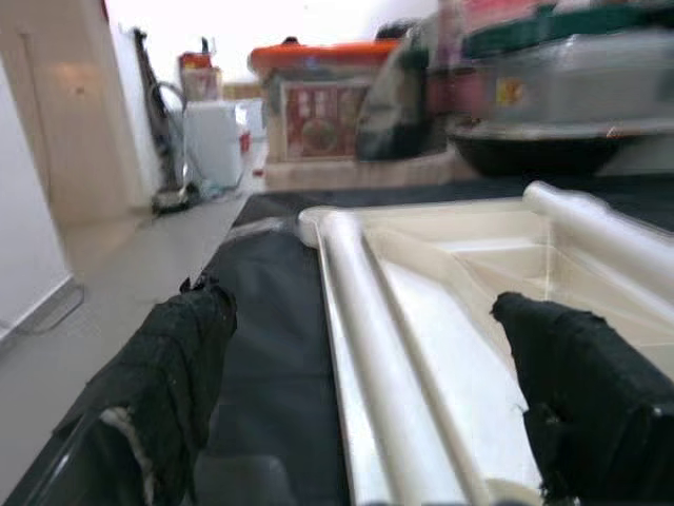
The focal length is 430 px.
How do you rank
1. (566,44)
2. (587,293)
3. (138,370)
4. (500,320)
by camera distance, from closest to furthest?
(138,370) < (500,320) < (587,293) < (566,44)

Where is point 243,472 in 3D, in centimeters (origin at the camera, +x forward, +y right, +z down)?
(21.2, -4.9, 10.9)

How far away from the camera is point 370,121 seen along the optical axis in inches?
39.55

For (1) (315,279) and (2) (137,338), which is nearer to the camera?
(2) (137,338)

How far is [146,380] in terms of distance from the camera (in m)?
0.06

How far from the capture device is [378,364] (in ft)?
0.81

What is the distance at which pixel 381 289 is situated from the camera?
1.070ft

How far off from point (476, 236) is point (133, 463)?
46.7 centimetres

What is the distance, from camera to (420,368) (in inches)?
9.58

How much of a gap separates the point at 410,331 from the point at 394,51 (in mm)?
867

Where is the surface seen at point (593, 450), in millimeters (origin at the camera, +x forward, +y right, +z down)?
(69, 40, 32)

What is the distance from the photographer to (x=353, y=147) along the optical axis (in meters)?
1.03

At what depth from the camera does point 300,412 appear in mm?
249

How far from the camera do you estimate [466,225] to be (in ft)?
1.61

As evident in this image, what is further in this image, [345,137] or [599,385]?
[345,137]

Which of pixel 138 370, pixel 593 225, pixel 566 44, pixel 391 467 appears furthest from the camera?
pixel 566 44

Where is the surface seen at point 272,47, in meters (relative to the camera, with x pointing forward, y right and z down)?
(0.963, -0.157, -0.461)

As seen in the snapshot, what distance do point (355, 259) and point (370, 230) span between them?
9.6 cm

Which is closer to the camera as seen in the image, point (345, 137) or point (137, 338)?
point (137, 338)

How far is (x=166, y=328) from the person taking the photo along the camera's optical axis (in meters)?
0.07

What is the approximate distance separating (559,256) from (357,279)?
0.648 feet

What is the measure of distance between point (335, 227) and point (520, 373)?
0.36m

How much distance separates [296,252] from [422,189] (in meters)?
0.34
